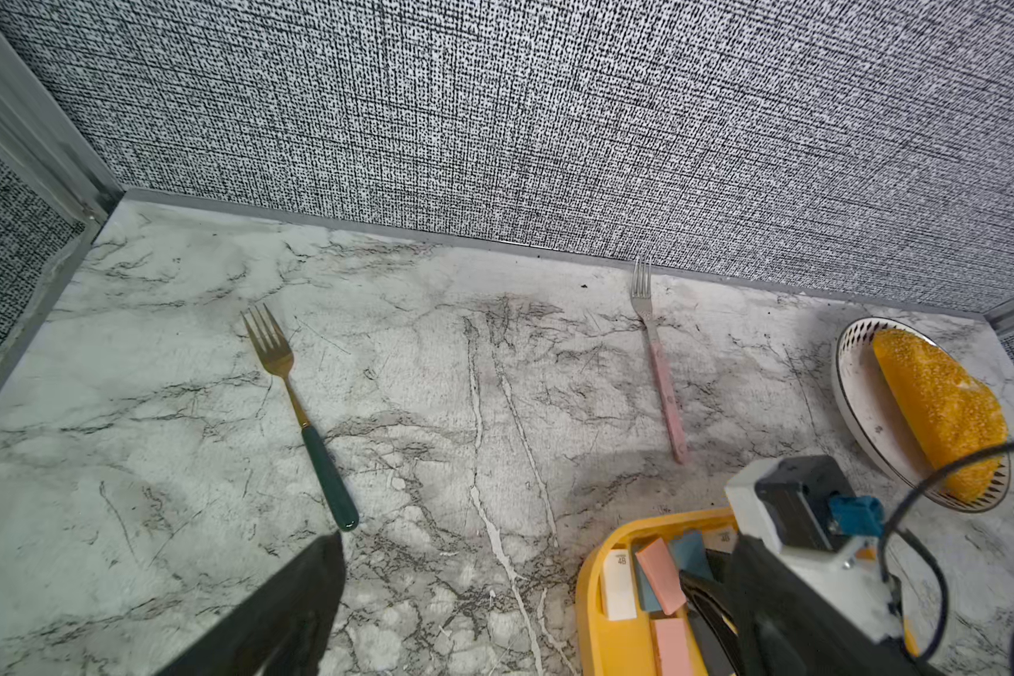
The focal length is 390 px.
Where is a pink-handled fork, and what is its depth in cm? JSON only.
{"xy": [641, 274], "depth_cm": 45.8}
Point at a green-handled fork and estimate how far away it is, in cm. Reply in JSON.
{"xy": [274, 352], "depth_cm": 32.9}
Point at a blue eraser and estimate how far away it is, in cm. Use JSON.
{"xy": [649, 604], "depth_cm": 29.3}
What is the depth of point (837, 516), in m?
0.174
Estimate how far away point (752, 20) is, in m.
0.300
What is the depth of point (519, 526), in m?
0.314
